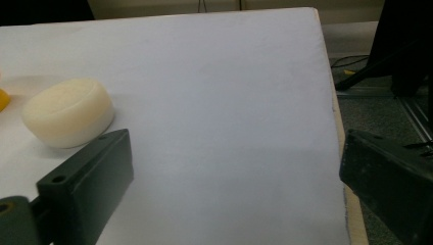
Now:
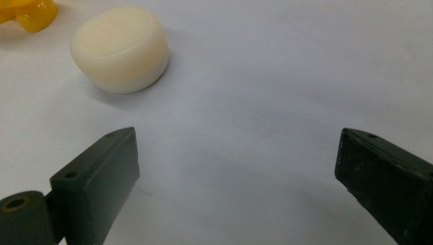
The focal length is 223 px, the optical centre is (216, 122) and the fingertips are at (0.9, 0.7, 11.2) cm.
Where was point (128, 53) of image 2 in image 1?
[75, 107]
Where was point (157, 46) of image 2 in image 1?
[101, 101]
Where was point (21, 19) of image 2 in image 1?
out of view
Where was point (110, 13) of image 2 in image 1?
[59, 85]
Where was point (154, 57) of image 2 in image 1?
[99, 109]
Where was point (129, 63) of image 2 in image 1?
[76, 115]
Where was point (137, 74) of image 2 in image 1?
[84, 124]
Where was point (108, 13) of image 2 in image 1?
[58, 85]
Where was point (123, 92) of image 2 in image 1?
[72, 145]
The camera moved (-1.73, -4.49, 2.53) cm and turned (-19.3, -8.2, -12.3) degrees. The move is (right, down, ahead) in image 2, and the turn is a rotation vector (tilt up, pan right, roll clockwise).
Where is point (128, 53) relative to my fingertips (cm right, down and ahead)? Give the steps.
Match in image 1: (75, 107)
Lens distortion: small
Corrected for the turn = (75, 107) rotated by (19.3, 8.2, 12.3) degrees = (119, 3)
Disparity in y = 3 - 53 = -50 px
Pixels from centre = 3 - 122 = -119 px
Depth = (focal length * move down - pixels from centre * move ahead) / disparity = (223 * (-4.49) - (-119) * 2.53) / (-50) = (-1001.27 - (-301.07)) / (-50) = -700.2 / (-50) = 14.0 cm
Right of the camera = (x - centre x) * depth / focal length = (128 - 216) * 14.0 / 223 = -5.5 cm
Down from the camera = (y - centre y) * depth / focal length = (53 - 122) * 14.0 / 223 = -4.3 cm
Offset = (right, down, depth) - fingertips = (-5.5, -4.3, 14.0) - (0.9, 0.7, 11.2) = (-6.4, -5.0, 2.8) cm
Would the fingertips close on that exact spot? no
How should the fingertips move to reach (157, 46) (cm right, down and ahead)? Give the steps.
Match in image 1: (101, 101)
Lens distortion: small
Corrected for the turn = (101, 101) rotated by (19.3, 8.2, 12.3) degrees = (144, 1)
Disparity in y = 1 - 46 = -45 px
Pixels from centre = 1 - 122 = -121 px
Depth = (focal length * move down - pixels from centre * move ahead) / disparity = (223 * (-4.49) - (-121) * 2.53) / (-45) = (-1001.27 - (-306.13)) / (-45) = -695.14 / (-45) = 15.4 cm
Right of the camera = (x - centre x) * depth / focal length = (157 - 216) * 15.4 / 223 = -4.1 cm
Down from the camera = (y - centre y) * depth / focal length = (46 - 122) * 15.4 / 223 = -5.2 cm
Offset = (right, down, depth) - fingertips = (-4.1, -5.2, 15.4) - (0.9, 0.7, 11.2) = (-5.0, -5.9, 4.2) cm
Would the fingertips close on that exact spot? no
